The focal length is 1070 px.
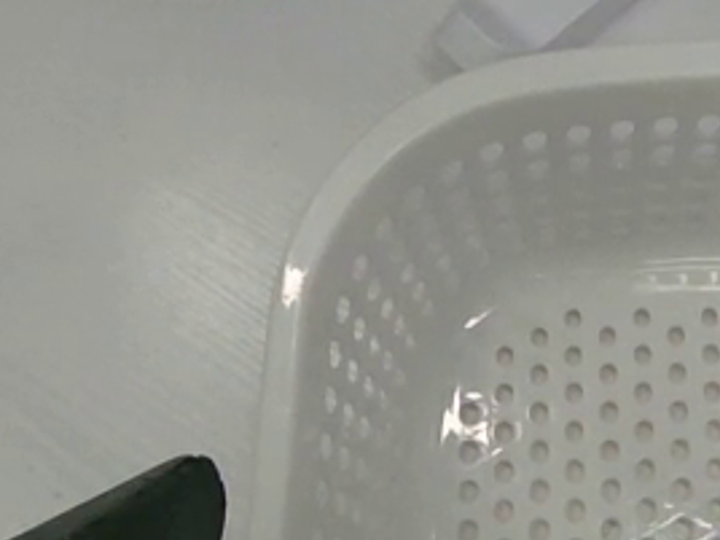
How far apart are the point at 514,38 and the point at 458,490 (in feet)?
0.47

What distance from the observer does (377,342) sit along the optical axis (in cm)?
29.0

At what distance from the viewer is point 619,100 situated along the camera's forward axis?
0.27m

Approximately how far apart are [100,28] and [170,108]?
0.136 feet

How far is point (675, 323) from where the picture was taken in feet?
1.04

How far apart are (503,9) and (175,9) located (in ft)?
0.38

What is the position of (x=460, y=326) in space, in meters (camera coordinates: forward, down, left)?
(0.325, 0.017, -0.031)

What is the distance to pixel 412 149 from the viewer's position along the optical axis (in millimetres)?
265

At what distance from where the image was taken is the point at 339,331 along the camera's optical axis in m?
0.27

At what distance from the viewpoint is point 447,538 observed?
308mm

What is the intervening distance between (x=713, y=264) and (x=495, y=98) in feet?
0.33

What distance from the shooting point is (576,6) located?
0.35 meters

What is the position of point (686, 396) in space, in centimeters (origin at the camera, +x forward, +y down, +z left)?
(31.0, 3.8, -9.9)

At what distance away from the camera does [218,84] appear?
0.38 metres

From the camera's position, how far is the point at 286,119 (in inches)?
14.54

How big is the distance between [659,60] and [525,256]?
81 millimetres

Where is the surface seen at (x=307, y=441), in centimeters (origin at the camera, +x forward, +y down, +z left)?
(25.1, 4.0, 1.1)
